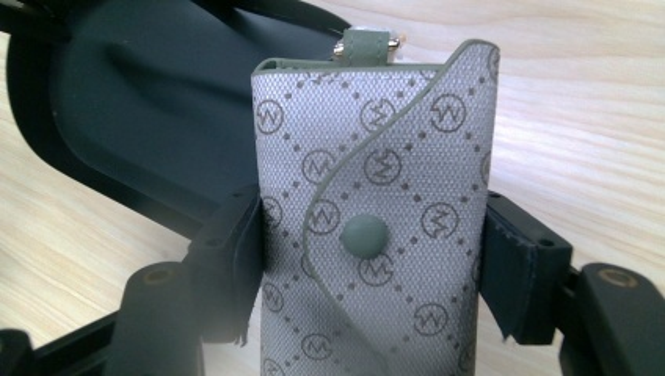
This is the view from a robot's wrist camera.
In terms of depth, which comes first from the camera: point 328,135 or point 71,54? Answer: point 328,135
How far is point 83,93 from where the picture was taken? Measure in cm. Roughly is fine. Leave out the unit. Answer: 27
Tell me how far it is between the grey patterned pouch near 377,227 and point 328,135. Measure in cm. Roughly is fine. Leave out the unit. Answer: 2
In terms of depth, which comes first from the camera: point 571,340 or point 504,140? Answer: point 571,340
